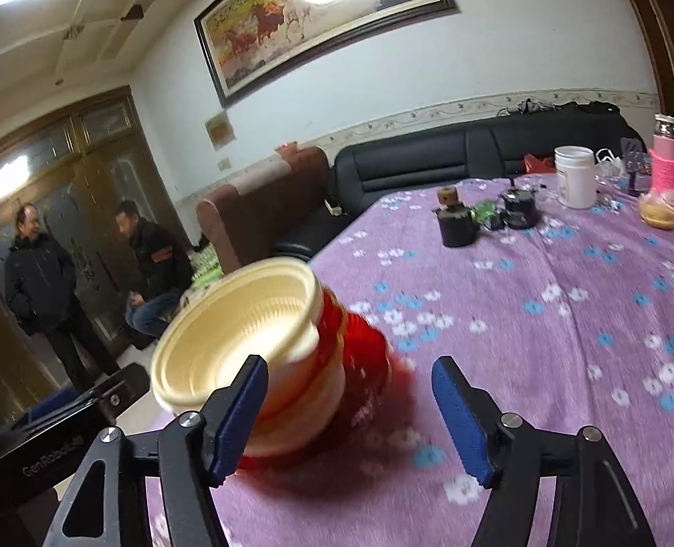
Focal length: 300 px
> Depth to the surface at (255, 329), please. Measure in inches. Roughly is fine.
I'd estimate 10 inches.
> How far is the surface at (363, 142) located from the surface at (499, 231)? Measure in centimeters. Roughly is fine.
Around 148 centimeters, point to point.
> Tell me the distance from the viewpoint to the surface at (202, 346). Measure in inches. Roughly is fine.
About 9 inches from the camera.
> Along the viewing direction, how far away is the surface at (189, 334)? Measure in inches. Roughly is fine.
Roughly 9 inches from the viewpoint.
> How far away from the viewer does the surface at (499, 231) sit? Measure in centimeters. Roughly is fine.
Around 45 centimeters.
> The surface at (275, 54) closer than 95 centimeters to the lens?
no
